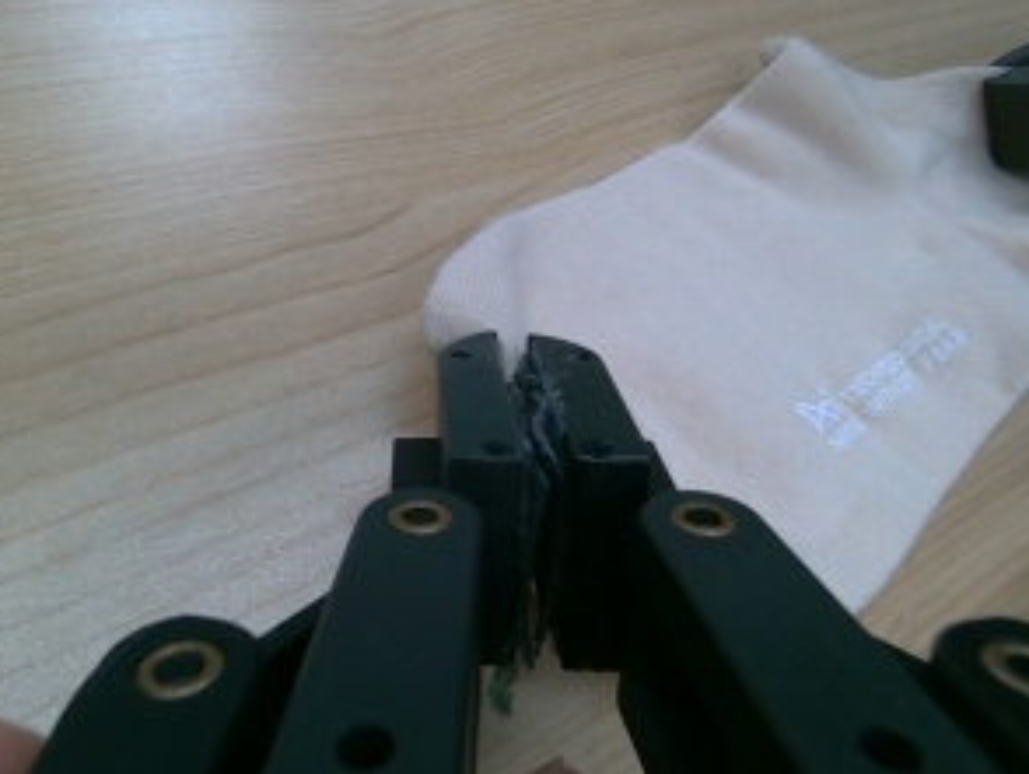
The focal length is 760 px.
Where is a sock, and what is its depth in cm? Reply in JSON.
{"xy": [827, 288], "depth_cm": 14.4}
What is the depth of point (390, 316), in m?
0.13
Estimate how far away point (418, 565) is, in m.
0.07
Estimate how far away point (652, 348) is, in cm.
12.2
